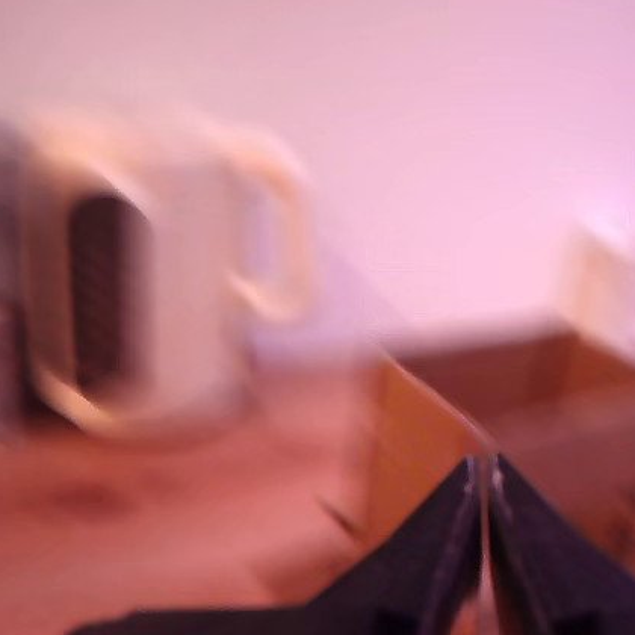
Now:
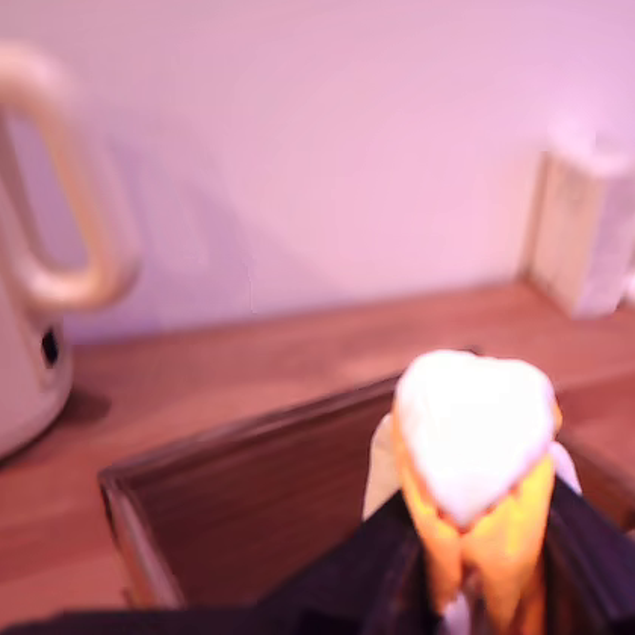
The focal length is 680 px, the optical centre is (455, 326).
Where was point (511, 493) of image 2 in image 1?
moved
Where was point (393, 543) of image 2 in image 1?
on the gripper
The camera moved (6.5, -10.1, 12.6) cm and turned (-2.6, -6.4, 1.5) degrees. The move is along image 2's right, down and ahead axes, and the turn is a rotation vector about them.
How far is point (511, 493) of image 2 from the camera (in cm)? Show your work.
Same point in image 1: it moved, so can't triangulate
Depth: about 9.2 cm
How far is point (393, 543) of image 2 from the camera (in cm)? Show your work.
Same point in image 1: it moves with the camera, so can't triangulate
Depth: about 9.3 cm
